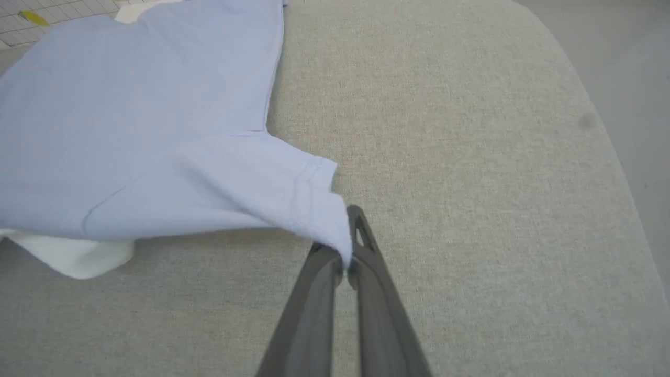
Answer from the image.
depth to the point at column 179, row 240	21 centimetres.
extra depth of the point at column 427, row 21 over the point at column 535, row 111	6 centimetres.
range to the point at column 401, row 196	20 centimetres.
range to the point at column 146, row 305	19 centimetres.
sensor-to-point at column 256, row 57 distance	26 centimetres.
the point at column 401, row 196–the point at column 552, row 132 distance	15 centimetres.
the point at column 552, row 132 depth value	22 centimetres.
